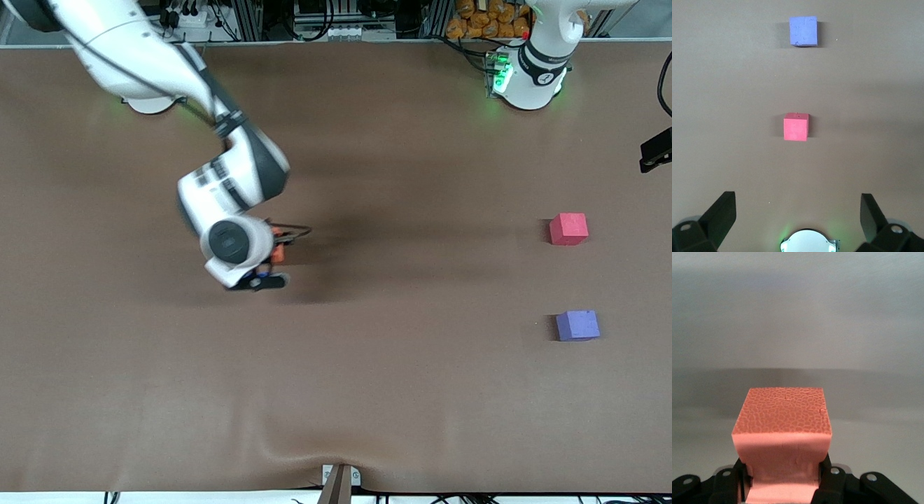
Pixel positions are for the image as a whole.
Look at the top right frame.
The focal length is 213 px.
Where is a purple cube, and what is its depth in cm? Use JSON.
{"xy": [803, 31], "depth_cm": 47.8}
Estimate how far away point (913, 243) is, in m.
0.10
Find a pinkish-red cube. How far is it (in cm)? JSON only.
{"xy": [797, 127], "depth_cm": 54.6}
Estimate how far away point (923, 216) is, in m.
0.68
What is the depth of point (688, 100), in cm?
60.0
